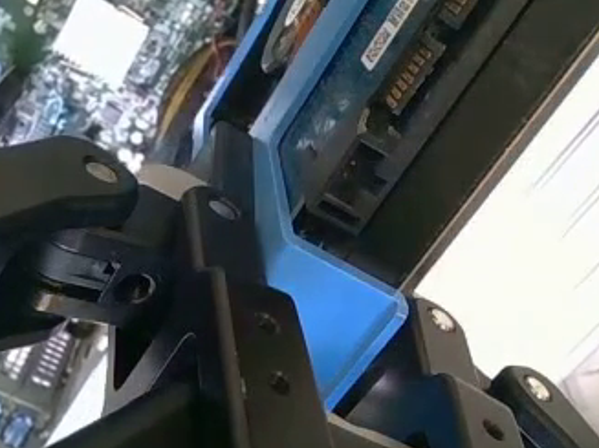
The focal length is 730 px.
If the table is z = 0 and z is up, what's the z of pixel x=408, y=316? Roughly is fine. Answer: approximately 0.35 m
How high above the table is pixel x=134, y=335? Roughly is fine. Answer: approximately 0.36 m
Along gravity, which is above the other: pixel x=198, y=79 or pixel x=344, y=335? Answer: pixel x=344, y=335
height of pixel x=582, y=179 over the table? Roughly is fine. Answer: approximately 0.00 m
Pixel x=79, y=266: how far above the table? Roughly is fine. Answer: approximately 0.36 m
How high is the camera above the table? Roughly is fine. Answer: approximately 0.45 m
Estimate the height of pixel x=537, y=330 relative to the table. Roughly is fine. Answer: approximately 0.00 m
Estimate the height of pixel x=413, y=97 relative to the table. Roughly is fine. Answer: approximately 0.33 m
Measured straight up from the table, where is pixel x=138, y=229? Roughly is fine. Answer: approximately 0.35 m
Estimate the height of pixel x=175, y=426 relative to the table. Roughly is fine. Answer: approximately 0.39 m
